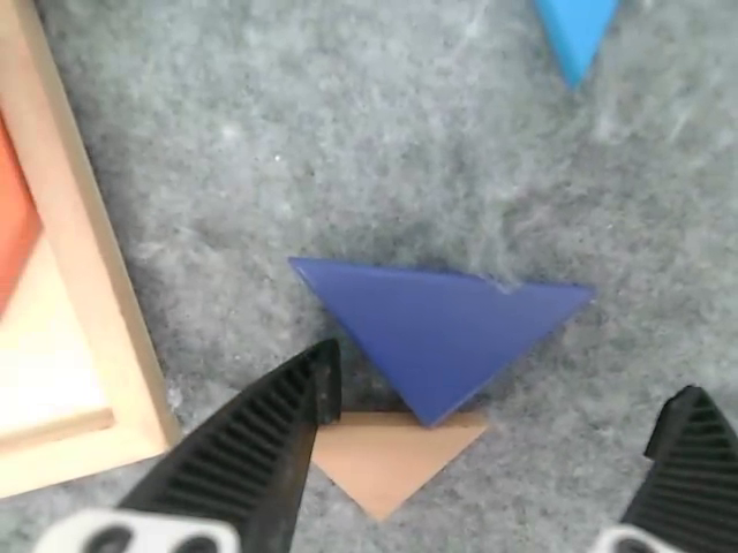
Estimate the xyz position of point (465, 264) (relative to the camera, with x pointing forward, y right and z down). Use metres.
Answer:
(0.118, 0.020, -0.003)

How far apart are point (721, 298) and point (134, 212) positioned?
13.5 centimetres

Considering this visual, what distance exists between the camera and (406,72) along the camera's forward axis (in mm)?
111

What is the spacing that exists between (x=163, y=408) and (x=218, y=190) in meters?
0.05

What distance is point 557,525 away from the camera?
129 mm

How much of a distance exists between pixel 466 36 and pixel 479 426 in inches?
3.35

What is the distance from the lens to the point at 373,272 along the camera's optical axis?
11.1 cm

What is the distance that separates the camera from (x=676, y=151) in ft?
0.38

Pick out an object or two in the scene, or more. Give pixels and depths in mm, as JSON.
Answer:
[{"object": "dark blue triangle", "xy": [445, 322], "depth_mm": 112}, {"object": "tan triangle", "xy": [385, 455], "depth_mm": 118}]

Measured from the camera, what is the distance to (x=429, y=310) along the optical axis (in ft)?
0.37

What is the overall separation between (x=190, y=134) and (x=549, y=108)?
3.06 inches

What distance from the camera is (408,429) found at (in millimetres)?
117

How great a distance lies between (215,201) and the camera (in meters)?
0.12

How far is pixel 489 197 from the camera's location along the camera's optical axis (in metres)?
0.12

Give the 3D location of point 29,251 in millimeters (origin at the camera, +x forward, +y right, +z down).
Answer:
(115, -77, -6)
